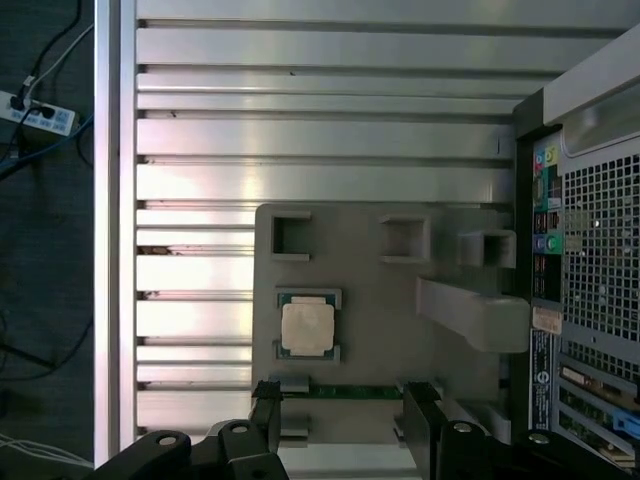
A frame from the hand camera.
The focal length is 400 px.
**Question:** Kindly provide the distance between the spot at x=287, y=215 and the spot at x=445, y=61.
a: 3 inches
b: 8 inches
c: 5 inches
d: 4 inches
**Answer:** b

**Question:** If I drew a straight line from the thin green strip at x=349, y=393 to the cpu at x=306, y=326, how long would it be?
a: 3 inches
b: 6 inches
**Answer:** a

**Question:** Quick one: depth of the case at x=600, y=250?
a: 5 inches
b: 10 inches
**Answer:** b

**Question:** Depth of the holder at x=424, y=241 from the viewer?
a: 12 inches
b: 22 inches
**Answer:** a

**Question:** Distance of the cpu at x=306, y=326 from the lens?
a: 7 inches
b: 13 inches
c: 2 inches
d: 4 inches
**Answer:** b

